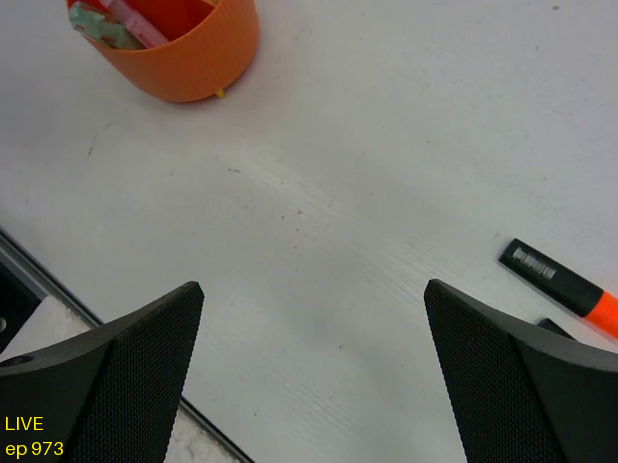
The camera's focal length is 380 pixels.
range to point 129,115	390 mm
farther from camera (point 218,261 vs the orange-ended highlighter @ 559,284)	Point 218,261
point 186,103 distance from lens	385 mm
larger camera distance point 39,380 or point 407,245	Point 407,245
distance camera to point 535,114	337 mm
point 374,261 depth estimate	326 mm
